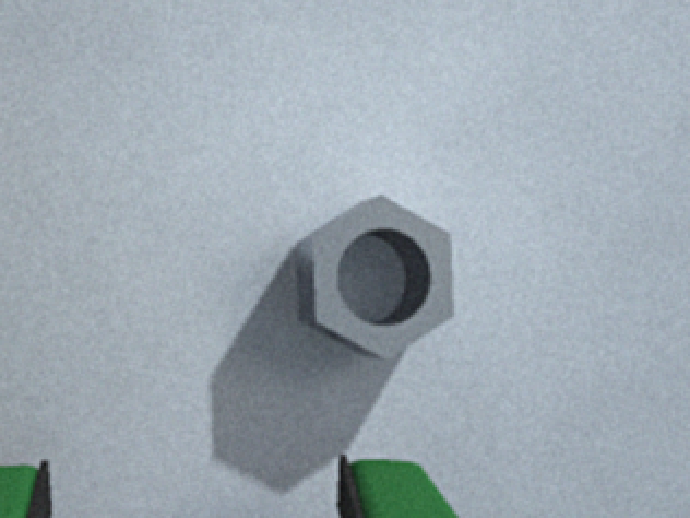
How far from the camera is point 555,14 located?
0.342 feet

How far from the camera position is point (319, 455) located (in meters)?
0.10

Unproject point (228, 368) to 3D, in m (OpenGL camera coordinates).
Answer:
(-0.011, -0.010, -0.093)

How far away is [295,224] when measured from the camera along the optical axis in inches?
3.77

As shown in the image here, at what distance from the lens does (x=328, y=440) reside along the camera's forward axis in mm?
96

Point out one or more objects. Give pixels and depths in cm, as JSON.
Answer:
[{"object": "nut", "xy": [418, 265], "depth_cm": 9.5}]

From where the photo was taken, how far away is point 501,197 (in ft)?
0.33

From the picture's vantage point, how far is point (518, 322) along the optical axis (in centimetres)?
10.2

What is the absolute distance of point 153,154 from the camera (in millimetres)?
92

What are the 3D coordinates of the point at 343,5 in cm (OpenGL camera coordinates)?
(0.0, 2.4, -9.8)

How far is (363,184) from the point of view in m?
0.10
